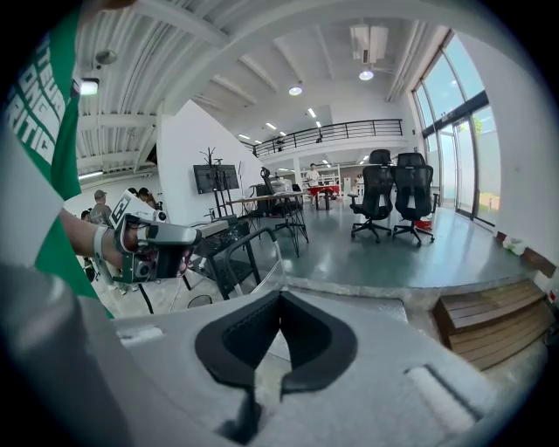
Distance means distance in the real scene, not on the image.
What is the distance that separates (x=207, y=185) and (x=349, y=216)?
344.9 cm

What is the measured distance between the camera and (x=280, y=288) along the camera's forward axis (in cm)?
118.9

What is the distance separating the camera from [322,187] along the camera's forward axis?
3.656m

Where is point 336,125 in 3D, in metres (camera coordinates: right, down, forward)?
(2.511, -4.607, 4.888)

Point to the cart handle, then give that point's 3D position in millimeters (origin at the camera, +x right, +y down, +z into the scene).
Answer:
[247,239], at (-208, 82, 796)

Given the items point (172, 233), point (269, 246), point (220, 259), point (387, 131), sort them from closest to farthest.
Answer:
point (172, 233) → point (220, 259) → point (269, 246) → point (387, 131)

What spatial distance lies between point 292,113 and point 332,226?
696.3cm

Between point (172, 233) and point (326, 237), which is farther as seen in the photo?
point (326, 237)

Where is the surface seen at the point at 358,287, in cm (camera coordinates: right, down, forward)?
(64.2, 51.1, 95.3)

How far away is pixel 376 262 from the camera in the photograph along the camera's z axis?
118.9 cm

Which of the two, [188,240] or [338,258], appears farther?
[338,258]

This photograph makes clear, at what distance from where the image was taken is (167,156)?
1997mm

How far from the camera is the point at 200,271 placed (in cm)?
134.5

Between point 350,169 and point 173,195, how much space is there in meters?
7.842

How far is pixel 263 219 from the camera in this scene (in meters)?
3.899

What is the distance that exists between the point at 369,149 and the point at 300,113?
401.2 centimetres

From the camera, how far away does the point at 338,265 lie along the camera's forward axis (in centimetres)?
127.2

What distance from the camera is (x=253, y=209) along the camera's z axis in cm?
436.8
